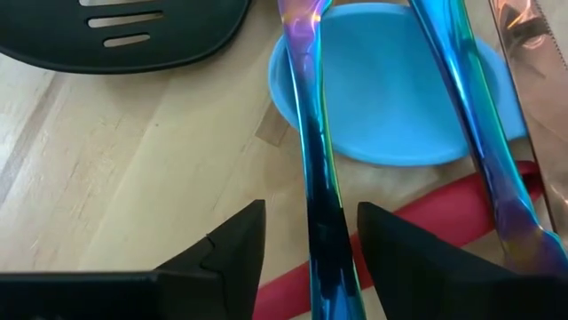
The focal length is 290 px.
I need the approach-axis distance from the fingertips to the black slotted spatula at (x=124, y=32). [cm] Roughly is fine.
In the gripper's forward direction, the gap from the tips to the black slotted spatula at (x=124, y=32) measures 5 centimetres.
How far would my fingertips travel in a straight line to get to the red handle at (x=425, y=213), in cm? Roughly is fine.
The separation between the fingertips and the red handle at (x=425, y=213) measures 4 centimetres.
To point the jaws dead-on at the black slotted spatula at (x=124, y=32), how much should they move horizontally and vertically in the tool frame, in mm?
To line the gripper up with the black slotted spatula at (x=124, y=32) in its own frame, it should move 87 millimetres to the left and 67 millimetres up.
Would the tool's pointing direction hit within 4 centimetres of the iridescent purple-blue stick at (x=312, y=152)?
Yes.
